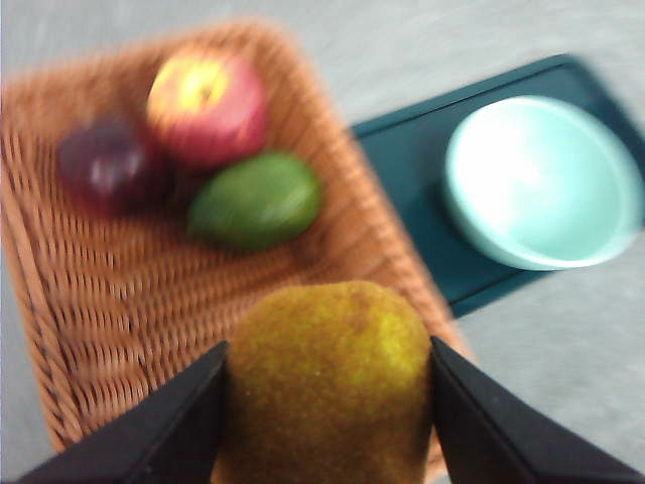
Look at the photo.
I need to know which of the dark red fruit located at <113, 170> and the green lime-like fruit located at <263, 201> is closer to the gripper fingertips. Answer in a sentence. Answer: Of the green lime-like fruit located at <263, 201> and the dark red fruit located at <113, 170>, the fingertips are closer to the green lime-like fruit.
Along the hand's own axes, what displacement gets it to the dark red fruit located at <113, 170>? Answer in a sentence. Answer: Measured from the fingertips in gripper coordinates, the dark red fruit located at <113, 170> lies 4.7 inches left, 0.8 inches up and 5.6 inches forward.
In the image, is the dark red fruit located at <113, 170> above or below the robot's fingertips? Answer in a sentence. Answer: In the image, the dark red fruit located at <113, 170> is above the robot's fingertips.
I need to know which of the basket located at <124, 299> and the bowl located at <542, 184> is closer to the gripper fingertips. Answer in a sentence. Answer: Of the bowl located at <542, 184> and the basket located at <124, 299>, the fingertips are closer to the basket.
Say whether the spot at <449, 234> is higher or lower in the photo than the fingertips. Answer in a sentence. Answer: In the photo, the spot at <449, 234> appears higher than the fingertips.
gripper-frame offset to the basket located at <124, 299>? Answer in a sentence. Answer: In the gripper frame, the offset from the fingertips to the basket located at <124, 299> is 4.9 inches left, 2.3 inches down and 5.6 inches forward.
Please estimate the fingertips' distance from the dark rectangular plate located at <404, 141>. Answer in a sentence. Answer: From the end effector fingertips to the dark rectangular plate located at <404, 141> it is 10.3 inches.
